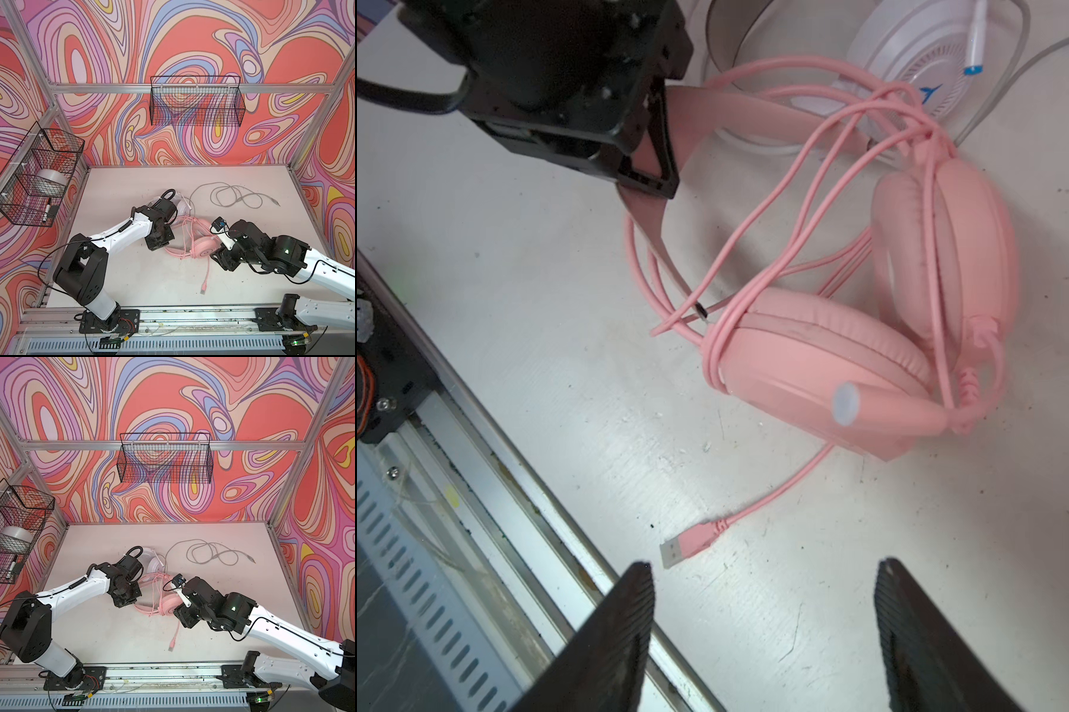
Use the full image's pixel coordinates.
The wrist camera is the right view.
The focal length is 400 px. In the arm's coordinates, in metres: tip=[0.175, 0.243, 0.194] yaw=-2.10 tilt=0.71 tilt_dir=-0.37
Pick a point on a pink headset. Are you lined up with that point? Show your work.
Pink headset: at (833, 363)
Spot straight below the gripper: (798, 498)
Gap right in the picture ≈ 0.021 m
Gap up in the picture ≈ 0.059 m
Picture right, in the arm's axes = (cos(yaw), sin(yaw)) = (cos(-2.10), sin(-2.10)) = (-0.505, -0.863)
Picture up, in the arm's axes = (-sin(yaw), cos(yaw)) = (0.863, -0.505)
Move = gap right · picture right + gap up · picture up = 0.021 · (-0.505, -0.863) + 0.059 · (0.863, -0.505) = (0.040, -0.048) m
Target = tip + move = (0.175, 0.243) + (0.040, -0.048) = (0.215, 0.195) m
Distance to move = √(0.040² + (-0.048)²) = 0.062 m
Lined up (within 0.02 m)? 0.062 ≥ 0.02, so no
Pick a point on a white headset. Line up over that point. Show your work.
White headset: at (901, 50)
Spot straight below the gripper: (798, 498)
Gap right in the picture ≈ 0.072 m
Gap up in the picture ≈ 0.245 m
Picture right, in the arm's axes = (cos(yaw), sin(yaw)) = (cos(-2.10), sin(-2.10)) = (-0.505, -0.863)
Picture up, in the arm's axes = (-sin(yaw), cos(yaw)) = (0.863, -0.505)
Move = gap right · picture right + gap up · picture up = 0.072 · (-0.505, -0.863) + 0.245 · (0.863, -0.505) = (0.175, -0.186) m
Target = tip + move = (0.175, 0.243) + (0.175, -0.186) = (0.350, 0.057) m
Distance to move = √(0.175² + (-0.186)²) = 0.255 m
Lined up to begin with (within 0.02 m)? 0.255 ≥ 0.02, so no
